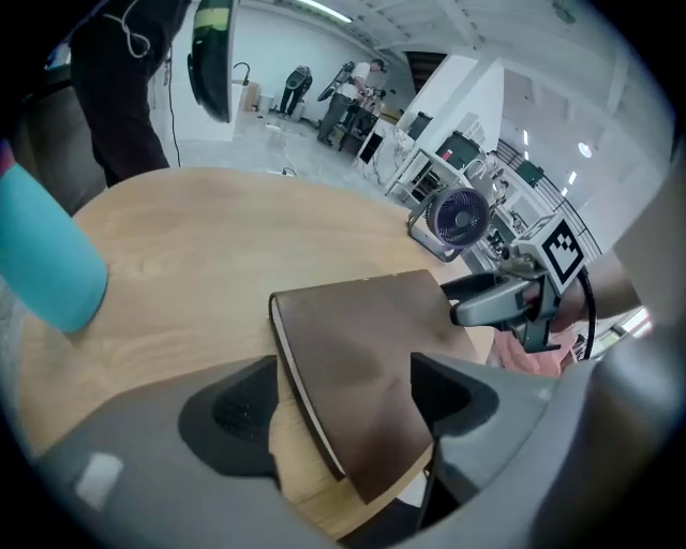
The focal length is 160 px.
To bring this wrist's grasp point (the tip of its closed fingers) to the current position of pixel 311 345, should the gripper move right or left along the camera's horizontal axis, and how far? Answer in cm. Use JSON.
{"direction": "left", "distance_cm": 2.9}

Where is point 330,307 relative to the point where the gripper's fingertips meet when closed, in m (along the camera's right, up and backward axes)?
(-0.019, 0.030, -0.014)

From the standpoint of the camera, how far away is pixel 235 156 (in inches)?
39.25

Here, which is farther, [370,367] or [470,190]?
[470,190]

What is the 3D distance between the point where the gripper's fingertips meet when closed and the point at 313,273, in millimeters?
107

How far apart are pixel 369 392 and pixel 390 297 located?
90 mm

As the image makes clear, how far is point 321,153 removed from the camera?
6.074ft

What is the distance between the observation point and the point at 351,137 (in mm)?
2543

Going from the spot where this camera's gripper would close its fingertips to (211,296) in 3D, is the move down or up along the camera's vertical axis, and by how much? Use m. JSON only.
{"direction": "up", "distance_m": 0.036}

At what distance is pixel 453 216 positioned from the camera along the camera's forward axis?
12.94 inches

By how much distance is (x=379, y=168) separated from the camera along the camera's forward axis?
197.0cm

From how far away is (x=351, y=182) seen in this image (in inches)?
65.57

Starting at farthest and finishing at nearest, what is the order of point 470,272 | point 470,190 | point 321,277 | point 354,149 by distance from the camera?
point 354,149, point 470,272, point 470,190, point 321,277

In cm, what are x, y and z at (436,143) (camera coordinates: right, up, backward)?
(122.7, 179.8, -161.2)

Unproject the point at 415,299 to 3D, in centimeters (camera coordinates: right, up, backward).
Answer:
(7.9, -2.6, -17.2)

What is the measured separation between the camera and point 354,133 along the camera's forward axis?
2.44m

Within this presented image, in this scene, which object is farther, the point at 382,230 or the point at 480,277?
the point at 382,230

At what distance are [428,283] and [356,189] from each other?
1.71 m

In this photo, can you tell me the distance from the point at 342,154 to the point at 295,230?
2.85m

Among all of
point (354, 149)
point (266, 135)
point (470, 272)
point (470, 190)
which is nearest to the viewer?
point (470, 190)

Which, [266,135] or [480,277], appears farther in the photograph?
[266,135]

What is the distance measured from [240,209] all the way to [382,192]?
2.19 meters

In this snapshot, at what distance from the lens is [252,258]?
0.16 m

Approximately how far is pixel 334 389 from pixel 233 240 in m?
0.18

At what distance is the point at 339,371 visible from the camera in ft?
0.28

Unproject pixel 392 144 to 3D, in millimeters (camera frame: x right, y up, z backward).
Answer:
(610, 1701, -1671)

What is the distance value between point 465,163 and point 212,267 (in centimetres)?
266.5
